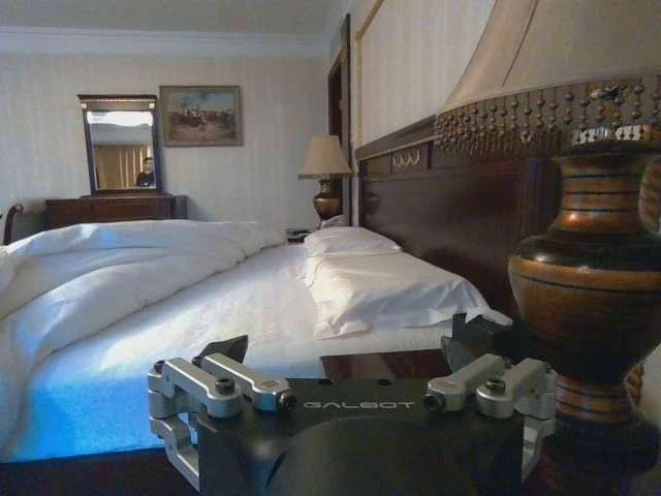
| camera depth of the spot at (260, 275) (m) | 1.743 |
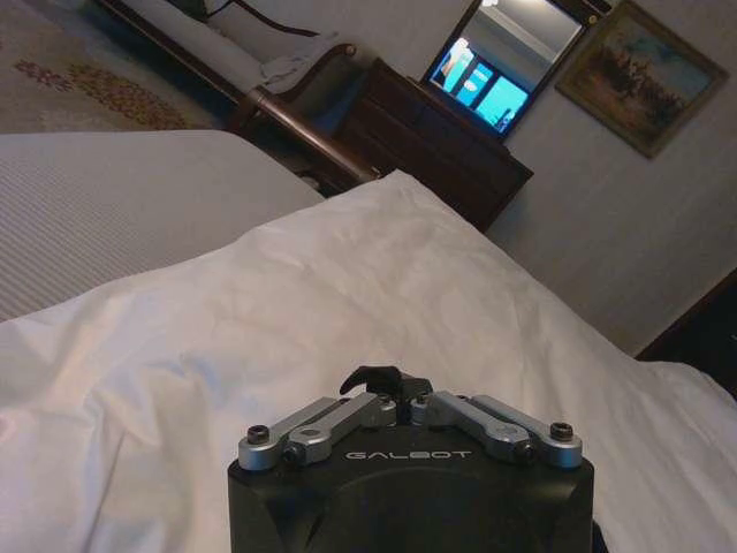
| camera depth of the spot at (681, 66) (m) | 2.764 |
